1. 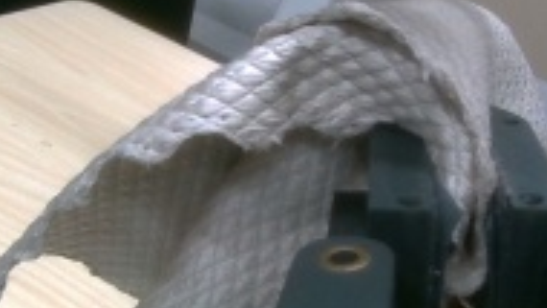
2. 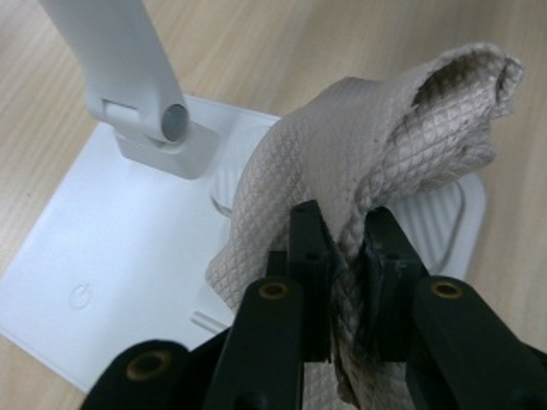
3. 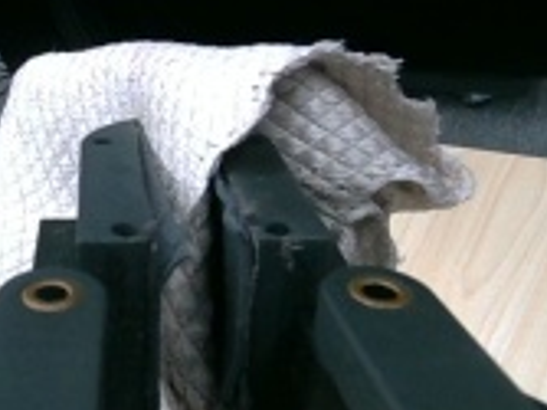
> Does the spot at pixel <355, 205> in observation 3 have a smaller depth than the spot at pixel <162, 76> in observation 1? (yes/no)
yes
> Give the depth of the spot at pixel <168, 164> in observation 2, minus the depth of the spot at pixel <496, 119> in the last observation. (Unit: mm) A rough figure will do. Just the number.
-1342
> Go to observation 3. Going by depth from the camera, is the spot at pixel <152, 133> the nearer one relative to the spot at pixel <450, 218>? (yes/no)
yes
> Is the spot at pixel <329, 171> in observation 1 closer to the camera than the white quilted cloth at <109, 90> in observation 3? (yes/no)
yes
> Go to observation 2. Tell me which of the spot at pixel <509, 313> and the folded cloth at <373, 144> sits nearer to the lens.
folded cloth at <373, 144>
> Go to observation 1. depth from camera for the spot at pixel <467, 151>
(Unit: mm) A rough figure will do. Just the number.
86
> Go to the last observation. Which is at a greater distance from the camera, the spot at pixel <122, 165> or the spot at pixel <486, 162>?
spot at pixel <486, 162>
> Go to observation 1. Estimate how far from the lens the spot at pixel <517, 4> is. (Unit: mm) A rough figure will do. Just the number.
1519
